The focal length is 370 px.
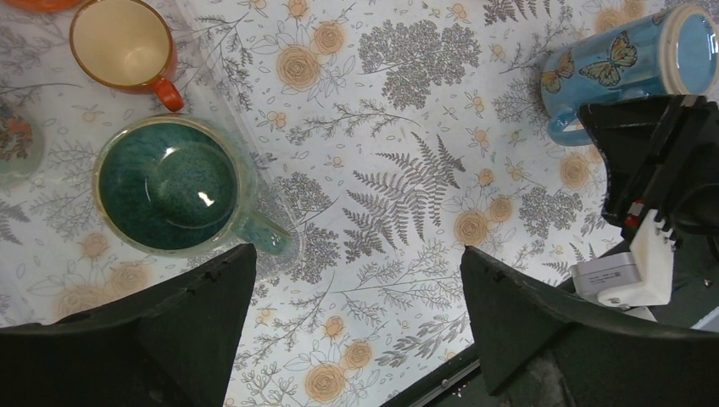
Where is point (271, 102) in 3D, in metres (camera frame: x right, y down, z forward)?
(-0.082, -0.096, 0.334)

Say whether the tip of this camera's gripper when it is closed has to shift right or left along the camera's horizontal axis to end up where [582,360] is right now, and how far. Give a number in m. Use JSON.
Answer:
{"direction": "right", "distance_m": 0.043}

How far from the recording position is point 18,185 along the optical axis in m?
0.289

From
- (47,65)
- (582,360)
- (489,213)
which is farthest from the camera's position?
(489,213)

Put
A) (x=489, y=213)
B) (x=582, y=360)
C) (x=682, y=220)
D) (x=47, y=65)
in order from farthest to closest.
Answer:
1. (x=489, y=213)
2. (x=47, y=65)
3. (x=682, y=220)
4. (x=582, y=360)

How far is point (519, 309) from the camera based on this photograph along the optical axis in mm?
94

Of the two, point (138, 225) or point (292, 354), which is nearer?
point (138, 225)

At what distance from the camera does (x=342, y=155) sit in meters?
0.351

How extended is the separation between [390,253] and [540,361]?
28.5 cm

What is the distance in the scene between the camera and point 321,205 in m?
0.349

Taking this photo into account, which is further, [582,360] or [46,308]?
[46,308]

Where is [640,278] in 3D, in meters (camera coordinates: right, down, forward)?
(0.189, 0.048, 0.244)

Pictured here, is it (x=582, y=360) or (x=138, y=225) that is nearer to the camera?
(x=582, y=360)

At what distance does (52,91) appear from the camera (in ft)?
0.957

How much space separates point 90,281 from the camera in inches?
11.98

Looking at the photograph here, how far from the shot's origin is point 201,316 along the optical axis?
9.9 cm

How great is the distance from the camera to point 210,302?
0.104 m

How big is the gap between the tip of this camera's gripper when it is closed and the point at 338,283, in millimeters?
215

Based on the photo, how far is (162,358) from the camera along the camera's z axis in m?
0.080

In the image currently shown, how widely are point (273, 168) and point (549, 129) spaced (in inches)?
11.64

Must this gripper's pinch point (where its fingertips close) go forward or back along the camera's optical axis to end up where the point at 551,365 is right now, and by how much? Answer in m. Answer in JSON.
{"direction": "back", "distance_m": 0.071}

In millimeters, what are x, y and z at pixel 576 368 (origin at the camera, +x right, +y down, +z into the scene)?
(41, 31, 69)

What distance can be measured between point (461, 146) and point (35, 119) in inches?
14.90

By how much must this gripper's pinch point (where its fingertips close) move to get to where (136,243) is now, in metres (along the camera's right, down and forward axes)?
(-0.144, 0.005, 0.086)

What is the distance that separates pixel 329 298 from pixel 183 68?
0.247 m

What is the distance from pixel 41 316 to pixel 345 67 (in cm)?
33.8

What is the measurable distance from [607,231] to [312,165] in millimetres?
359
